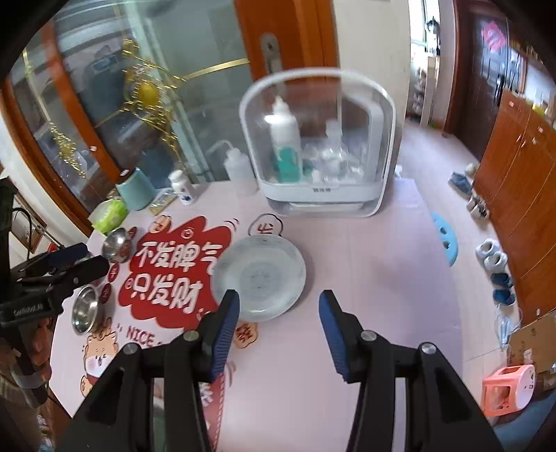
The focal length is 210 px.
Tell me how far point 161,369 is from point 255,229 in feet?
1.389

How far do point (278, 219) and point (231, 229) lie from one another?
0.113m

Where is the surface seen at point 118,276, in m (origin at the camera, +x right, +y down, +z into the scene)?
(-0.454, 0.105, 0.468)

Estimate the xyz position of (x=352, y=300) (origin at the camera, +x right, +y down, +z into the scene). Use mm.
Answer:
(131, 108, 351)

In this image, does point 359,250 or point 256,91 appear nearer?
point 256,91

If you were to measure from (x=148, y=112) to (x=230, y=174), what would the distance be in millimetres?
332

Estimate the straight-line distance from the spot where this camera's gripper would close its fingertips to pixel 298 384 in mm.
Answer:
252

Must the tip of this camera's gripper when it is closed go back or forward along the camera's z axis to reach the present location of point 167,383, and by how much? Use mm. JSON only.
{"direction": "back", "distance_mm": 77}

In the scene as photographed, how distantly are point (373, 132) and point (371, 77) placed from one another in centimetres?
16.3

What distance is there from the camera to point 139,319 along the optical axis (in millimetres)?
387

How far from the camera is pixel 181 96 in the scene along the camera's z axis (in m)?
0.421

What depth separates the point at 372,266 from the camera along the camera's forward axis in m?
0.380

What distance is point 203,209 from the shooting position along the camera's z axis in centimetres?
55.2

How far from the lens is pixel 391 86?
12.32 inches

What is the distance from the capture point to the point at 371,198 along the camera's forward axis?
377mm

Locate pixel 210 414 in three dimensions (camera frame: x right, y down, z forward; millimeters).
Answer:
(-120, 305, 262)

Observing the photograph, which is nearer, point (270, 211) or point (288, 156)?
point (288, 156)

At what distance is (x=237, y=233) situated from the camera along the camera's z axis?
0.482m

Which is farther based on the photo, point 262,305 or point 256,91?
point 262,305

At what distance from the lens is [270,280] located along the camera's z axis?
39.4 centimetres

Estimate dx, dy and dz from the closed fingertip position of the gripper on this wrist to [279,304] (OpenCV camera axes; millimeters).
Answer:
(0, 78, 236)

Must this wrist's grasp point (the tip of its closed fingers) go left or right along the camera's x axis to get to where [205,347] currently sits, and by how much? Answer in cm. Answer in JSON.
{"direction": "left", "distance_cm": 3.1}

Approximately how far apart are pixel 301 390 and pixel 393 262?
29.1 centimetres

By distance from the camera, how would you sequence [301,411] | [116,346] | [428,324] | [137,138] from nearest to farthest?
[301,411] < [428,324] < [116,346] < [137,138]

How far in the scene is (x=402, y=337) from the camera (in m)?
0.291

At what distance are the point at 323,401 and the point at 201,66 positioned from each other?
2.367 feet

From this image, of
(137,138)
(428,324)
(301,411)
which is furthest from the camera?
(137,138)
